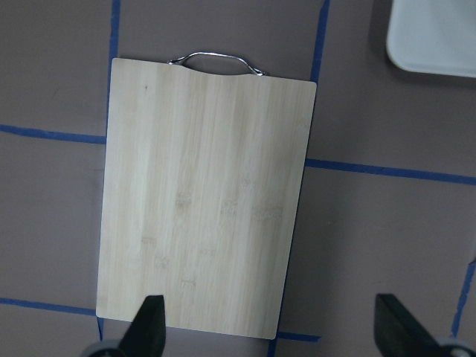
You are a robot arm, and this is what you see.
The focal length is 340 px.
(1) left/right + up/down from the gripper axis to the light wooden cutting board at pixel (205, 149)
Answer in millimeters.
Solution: It's 56 mm to the left and 65 mm up.
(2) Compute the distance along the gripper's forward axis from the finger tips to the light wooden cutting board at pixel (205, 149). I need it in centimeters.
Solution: Approximately 26.8 cm.
